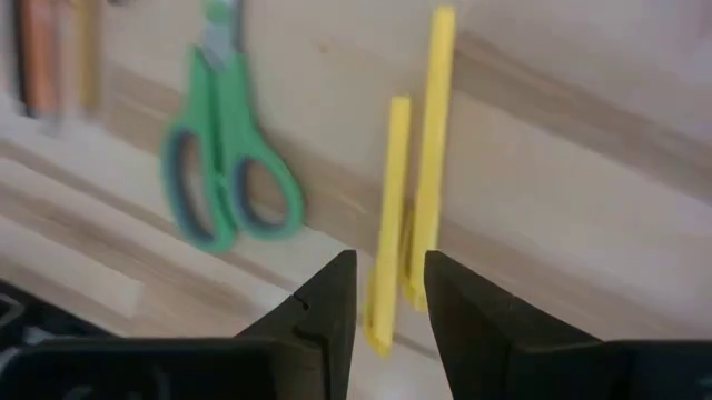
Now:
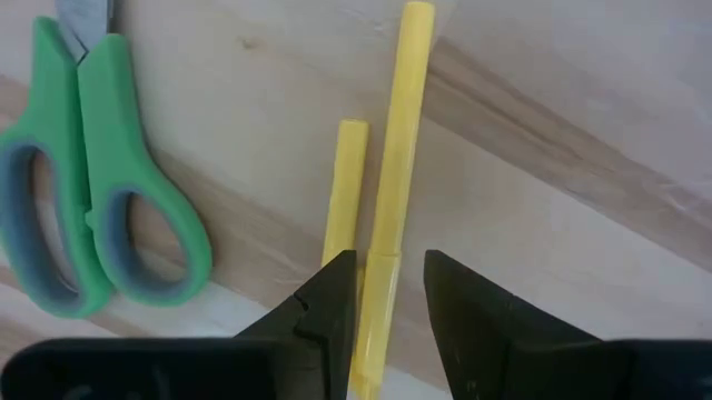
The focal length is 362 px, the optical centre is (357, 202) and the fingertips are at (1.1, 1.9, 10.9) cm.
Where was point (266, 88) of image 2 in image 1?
[336, 77]
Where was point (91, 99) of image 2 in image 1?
[223, 97]
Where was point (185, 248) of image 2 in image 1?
[284, 199]
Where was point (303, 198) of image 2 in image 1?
[366, 155]
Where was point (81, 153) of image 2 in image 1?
[216, 135]
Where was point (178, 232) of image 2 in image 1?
[280, 188]
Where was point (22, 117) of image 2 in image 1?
[178, 114]
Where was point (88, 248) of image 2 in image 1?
[219, 200]
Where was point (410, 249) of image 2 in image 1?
[450, 192]
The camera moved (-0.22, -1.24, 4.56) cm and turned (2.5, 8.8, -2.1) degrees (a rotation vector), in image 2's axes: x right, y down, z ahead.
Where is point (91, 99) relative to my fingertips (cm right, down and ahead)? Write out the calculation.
In image 1: (223, 97)
Lens distortion: small
With the camera's turn undone = (223, 97) rotated by (-2.5, -8.8, 2.1) degrees = (162, 101)
Disparity in x = 162 - 91 = 71 px
Pixels from centre = 162 - 357 = -195 px
Depth = (focal length × move right - pixels from centre × move ahead) / disparity = (362 × (-0.22) - (-195) × 4.56) / 71 = (-79.64 - (-889.2)) / 71 = 809.56 / 71 = 11.4 cm
Right of the camera = (x - centre x) × depth / focal length = (91 - 357) × 11.4 / 362 = -8.4 cm
Down from the camera = (y - centre y) × depth / focal length = (99 - 202) × 11.4 / 362 = -3.2 cm
Offset = (right, down, depth) - fingertips = (-8.4, -3.2, 11.4) - (1.1, 1.9, 10.9) = (-9.5, -5.1, 0.5) cm
Would the fingertips close on that exact spot? no
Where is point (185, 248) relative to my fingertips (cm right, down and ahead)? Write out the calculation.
In image 1: (284, 199)
Lens distortion: small
With the camera's turn undone = (284, 199) rotated by (-2.5, -8.8, 2.1) degrees = (224, 211)
Disparity in x = 224 - 185 = 39 px
Pixels from centre = 224 - 357 = -133 px
Depth = (focal length × move right - pixels from centre × move ahead) / disparity = (362 × (-0.22) - (-133) × 4.56) / 39 = (-79.64 - (-606.48)) / 39 = 526.84 / 39 = 13.5 cm
Right of the camera = (x - centre x) × depth / focal length = (185 - 357) × 13.5 / 362 = -6.4 cm
Down from the camera = (y - centre y) × depth / focal length = (248 - 202) × 13.5 / 362 = 1.7 cm
Offset = (right, down, depth) - fingertips = (-6.4, 1.7, 13.5) - (1.1, 1.9, 10.9) = (-7.5, -0.2, 2.6) cm
Would the fingertips close on that exact spot? no
